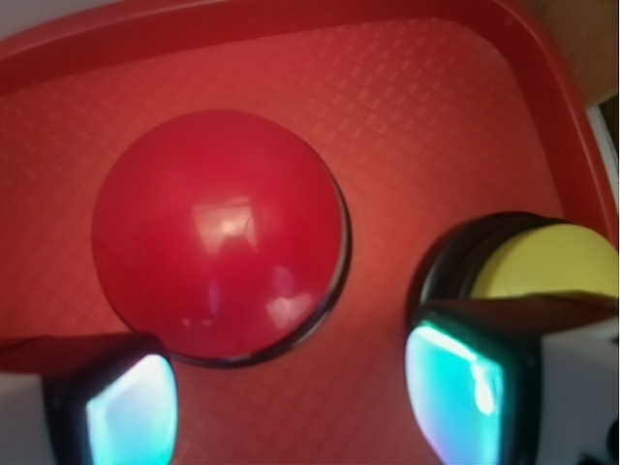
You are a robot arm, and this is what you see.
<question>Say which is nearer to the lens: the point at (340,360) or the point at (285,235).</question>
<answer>the point at (285,235)</answer>
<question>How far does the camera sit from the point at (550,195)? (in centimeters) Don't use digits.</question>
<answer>thirteen centimetres</answer>
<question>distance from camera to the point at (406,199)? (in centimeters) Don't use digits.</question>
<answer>thirteen centimetres</answer>
